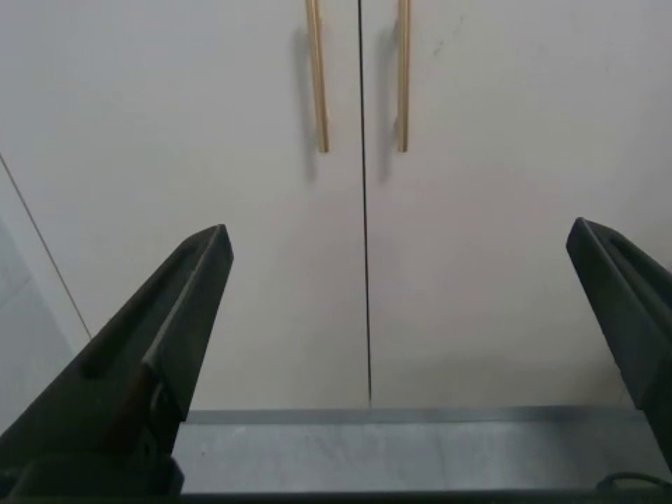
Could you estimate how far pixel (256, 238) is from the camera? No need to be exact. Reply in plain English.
Looking through the camera, pixel (256, 238) is about 57 cm away.
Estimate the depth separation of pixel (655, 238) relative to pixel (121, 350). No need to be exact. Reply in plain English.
The camera's distance to pixel (655, 238) is greater than its distance to pixel (121, 350) by 45 cm.
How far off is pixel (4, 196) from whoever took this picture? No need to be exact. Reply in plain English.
The camera's distance to pixel (4, 196) comes out to 56 cm.
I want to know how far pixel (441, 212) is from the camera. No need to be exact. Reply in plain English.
Measured from the camera, pixel (441, 212) is 53 cm away.
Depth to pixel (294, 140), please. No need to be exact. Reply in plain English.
The distance from the camera to pixel (294, 140) is 49 cm.
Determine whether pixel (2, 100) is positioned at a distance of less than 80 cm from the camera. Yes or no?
yes
